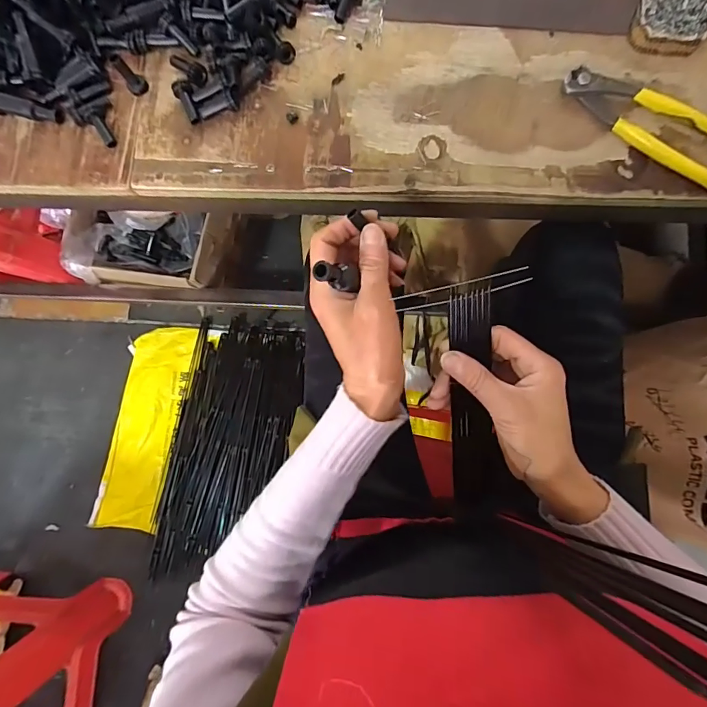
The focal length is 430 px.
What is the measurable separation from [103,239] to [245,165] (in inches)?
29.41

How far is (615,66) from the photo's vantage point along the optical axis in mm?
360

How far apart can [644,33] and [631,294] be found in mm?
748

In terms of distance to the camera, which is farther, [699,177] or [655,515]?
[655,515]

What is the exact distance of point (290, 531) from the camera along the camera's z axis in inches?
13.44

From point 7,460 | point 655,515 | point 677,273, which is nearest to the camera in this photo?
point 655,515

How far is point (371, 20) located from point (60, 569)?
4.415 feet

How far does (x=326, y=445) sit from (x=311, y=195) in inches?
8.65

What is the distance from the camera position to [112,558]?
108.3 cm

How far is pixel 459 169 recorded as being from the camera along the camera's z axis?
36.7 cm

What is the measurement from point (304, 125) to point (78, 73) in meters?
0.22

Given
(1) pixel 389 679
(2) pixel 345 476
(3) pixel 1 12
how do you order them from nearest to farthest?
(1) pixel 389 679 → (2) pixel 345 476 → (3) pixel 1 12

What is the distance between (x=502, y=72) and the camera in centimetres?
37.1

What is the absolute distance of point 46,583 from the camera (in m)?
1.11

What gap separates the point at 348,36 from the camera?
15.27 inches

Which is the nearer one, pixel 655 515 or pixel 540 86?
pixel 540 86

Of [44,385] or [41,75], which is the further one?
[44,385]

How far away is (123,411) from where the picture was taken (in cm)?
112.4

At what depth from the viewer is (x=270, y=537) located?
337 mm

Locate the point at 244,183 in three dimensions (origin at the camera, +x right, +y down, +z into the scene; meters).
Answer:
(-0.100, -0.157, 0.389)

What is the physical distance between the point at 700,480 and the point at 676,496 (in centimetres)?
4.4

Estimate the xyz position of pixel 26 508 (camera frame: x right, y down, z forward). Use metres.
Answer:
(-0.817, 0.384, 1.117)

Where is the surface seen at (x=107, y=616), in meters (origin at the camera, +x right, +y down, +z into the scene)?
(-0.561, 0.597, 1.027)
